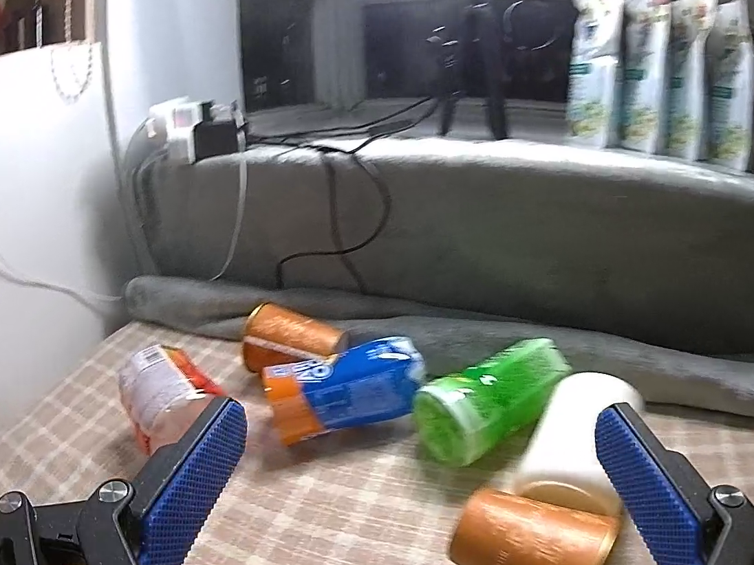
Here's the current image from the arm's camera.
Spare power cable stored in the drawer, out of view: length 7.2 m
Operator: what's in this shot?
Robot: Two blue-padded gripper fingers in front of several colorful containers lying on a checkered cloth, with a grey fabric-covered ledge and cables behind.
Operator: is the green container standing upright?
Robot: No, it's on its side.
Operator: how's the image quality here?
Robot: The image is a bit soft and grainy, with bright areas near the left wall.
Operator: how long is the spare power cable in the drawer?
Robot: 7.2 m
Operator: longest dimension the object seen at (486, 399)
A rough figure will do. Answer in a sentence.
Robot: Based on the photo, the length of the object seen at (486, 399) is estimated at 130 mm.
